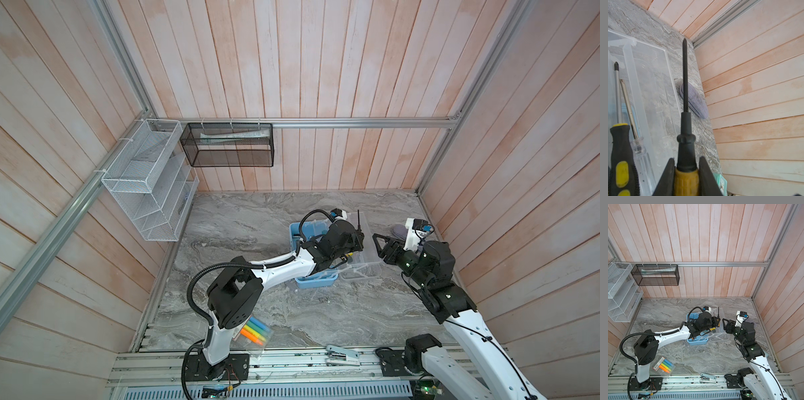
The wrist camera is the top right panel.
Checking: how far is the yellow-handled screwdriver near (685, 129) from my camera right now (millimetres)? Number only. 89
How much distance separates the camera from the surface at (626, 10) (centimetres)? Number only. 28.0
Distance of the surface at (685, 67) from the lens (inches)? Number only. 4.1
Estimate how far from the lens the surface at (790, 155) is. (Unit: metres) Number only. 0.447
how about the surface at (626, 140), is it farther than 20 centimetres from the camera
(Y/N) N.
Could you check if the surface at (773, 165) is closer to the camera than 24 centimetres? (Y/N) N.
